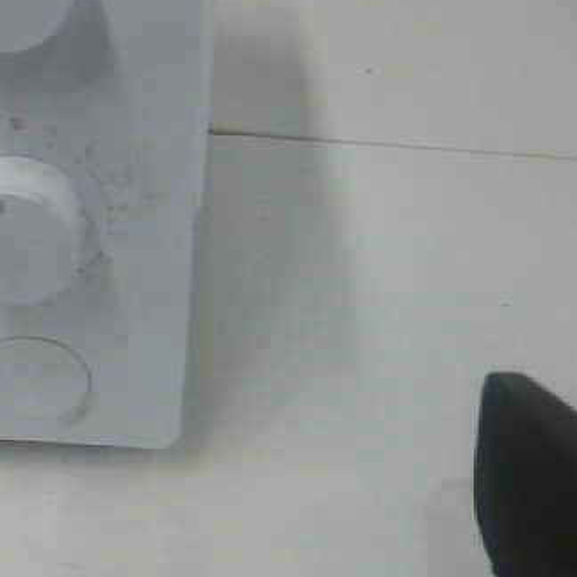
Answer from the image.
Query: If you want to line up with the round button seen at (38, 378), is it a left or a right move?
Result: Left, that's it.
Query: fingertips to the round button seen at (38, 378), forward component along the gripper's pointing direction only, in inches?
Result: Around 5.6in to go.
